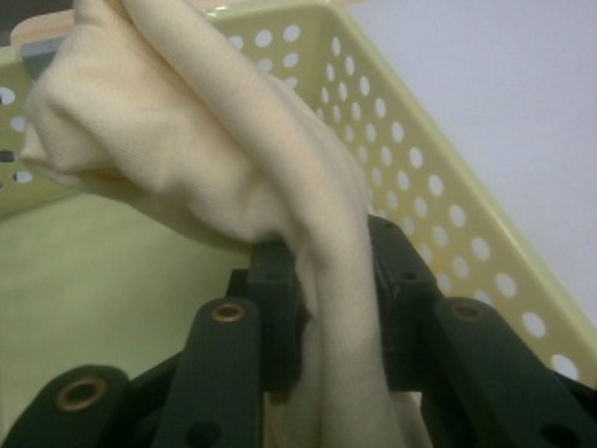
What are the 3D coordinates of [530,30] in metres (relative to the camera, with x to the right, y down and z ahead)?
(0.190, -0.158, 0.335)

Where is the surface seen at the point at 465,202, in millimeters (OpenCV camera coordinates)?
(60, -8, 149)

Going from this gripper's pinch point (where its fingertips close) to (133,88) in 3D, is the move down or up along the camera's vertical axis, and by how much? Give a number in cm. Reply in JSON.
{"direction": "up", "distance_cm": 3.6}

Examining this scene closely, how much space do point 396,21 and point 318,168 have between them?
0.974ft

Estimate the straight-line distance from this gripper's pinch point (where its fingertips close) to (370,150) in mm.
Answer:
99

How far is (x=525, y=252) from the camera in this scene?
0.133 metres

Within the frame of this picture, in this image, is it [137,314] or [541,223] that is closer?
[137,314]

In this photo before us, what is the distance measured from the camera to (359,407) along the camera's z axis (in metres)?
0.079

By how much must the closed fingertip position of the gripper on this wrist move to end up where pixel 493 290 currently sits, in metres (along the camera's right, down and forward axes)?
(0.064, 0.016, 0.033)

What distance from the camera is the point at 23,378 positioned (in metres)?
0.174

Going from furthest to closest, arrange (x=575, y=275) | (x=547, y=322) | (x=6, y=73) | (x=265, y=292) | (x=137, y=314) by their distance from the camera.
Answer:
1. (x=575, y=275)
2. (x=137, y=314)
3. (x=6, y=73)
4. (x=547, y=322)
5. (x=265, y=292)

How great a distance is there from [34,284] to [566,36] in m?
0.419

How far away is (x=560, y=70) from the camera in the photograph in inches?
12.34

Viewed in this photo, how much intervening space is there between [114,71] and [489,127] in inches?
10.20

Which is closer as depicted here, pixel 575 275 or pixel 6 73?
pixel 6 73

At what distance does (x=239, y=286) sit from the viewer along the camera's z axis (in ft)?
0.281

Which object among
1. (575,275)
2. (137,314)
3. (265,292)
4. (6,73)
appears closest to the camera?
(265,292)

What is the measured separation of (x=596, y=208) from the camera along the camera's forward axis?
0.251 m

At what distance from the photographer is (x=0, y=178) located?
19.6 centimetres

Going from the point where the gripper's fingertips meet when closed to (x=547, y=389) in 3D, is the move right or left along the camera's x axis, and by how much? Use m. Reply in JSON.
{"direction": "right", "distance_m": 0.028}

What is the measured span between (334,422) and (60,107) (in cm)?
8.4

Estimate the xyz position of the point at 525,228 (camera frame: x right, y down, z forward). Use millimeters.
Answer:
(132, 3, 239)

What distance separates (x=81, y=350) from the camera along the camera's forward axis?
0.601 ft

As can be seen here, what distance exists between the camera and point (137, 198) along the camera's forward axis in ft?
0.308

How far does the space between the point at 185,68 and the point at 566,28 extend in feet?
1.243

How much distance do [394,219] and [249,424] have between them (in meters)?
0.156

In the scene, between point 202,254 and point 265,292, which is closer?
point 265,292
